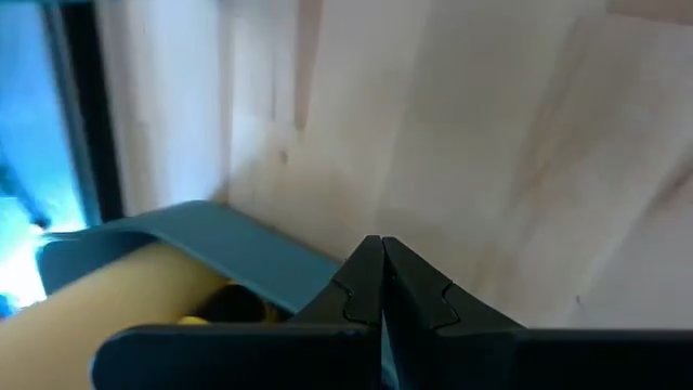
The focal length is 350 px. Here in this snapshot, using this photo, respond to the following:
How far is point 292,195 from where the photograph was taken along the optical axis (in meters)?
0.184

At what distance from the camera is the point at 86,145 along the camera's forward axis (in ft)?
0.728

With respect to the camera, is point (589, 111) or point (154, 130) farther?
point (154, 130)

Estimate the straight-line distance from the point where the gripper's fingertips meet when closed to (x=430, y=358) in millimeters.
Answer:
50

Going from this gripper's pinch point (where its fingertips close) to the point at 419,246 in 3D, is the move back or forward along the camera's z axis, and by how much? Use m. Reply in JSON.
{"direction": "forward", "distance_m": 0.052}

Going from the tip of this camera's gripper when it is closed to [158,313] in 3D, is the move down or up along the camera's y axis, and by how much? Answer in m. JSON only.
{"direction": "down", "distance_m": 0.030}

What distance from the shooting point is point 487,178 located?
0.137 m

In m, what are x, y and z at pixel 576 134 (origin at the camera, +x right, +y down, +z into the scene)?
(0.077, -0.021, 0.118)

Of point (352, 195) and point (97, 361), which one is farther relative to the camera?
point (352, 195)

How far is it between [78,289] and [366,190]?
12.9 centimetres

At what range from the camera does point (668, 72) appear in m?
0.102

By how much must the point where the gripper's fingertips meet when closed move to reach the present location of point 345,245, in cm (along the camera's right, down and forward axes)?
(-1.1, 0.5, 7.1)

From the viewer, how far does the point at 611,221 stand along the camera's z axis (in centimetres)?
12.3

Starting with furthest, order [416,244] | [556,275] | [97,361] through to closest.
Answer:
[416,244], [556,275], [97,361]

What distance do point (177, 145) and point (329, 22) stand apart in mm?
123

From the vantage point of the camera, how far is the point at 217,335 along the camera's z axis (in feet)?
0.114

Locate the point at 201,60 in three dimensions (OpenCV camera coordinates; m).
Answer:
(-0.074, -0.070, 0.177)

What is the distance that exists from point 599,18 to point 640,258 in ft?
0.272

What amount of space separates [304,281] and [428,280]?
91 millimetres

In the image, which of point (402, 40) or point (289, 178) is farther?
point (289, 178)

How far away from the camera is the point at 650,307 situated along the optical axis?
0.128 meters

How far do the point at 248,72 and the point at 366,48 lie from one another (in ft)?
0.202

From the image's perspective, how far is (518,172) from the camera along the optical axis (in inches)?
5.15

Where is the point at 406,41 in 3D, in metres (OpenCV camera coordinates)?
(0.022, -0.058, 0.131)

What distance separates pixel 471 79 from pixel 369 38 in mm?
42

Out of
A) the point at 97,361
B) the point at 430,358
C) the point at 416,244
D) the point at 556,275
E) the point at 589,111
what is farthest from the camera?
the point at 416,244

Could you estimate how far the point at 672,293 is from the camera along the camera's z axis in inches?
4.84
